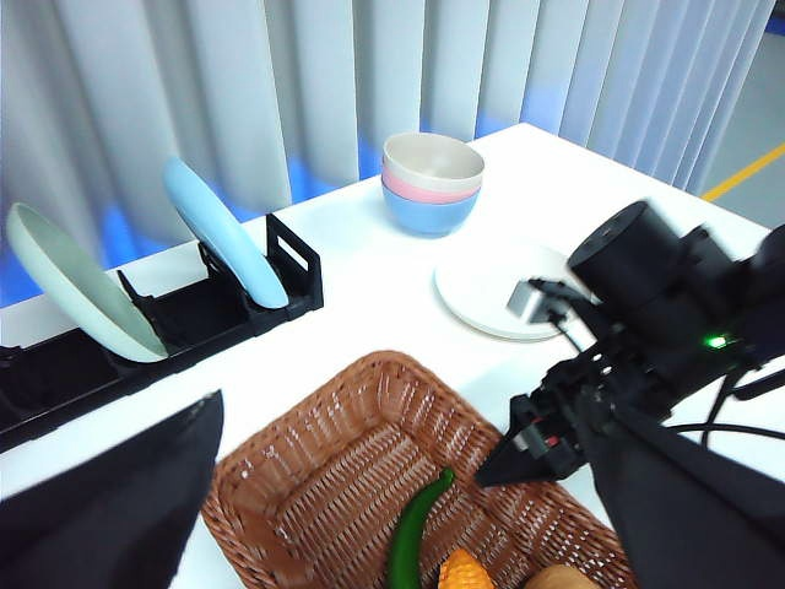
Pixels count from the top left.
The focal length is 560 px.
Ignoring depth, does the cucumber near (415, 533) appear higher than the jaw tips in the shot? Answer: No.
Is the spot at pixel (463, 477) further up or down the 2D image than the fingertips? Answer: The spot at pixel (463, 477) is further down in the 2D image.
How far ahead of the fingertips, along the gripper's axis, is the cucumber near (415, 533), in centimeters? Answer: That'd be 24.0 cm.
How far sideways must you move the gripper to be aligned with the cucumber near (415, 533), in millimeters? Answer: Roughly 11 mm right.
